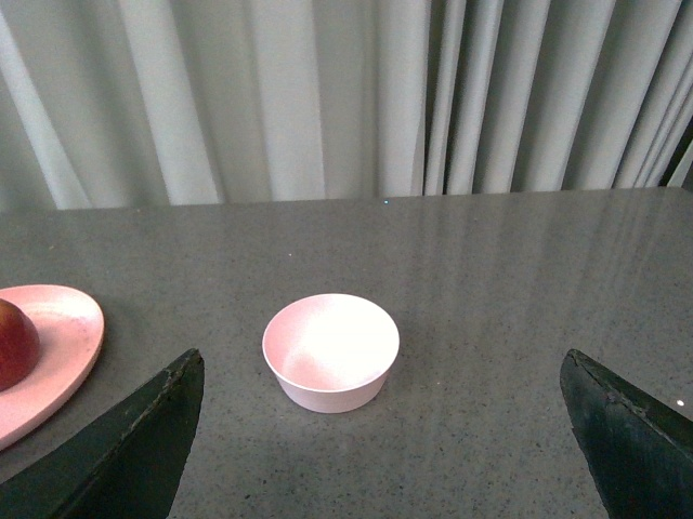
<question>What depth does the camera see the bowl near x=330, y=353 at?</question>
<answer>42.7 cm</answer>
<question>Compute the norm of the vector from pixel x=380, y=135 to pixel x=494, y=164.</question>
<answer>19.3 cm</answer>
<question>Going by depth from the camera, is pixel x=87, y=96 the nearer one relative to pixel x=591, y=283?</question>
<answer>no</answer>
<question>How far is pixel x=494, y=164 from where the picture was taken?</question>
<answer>70.0 cm</answer>
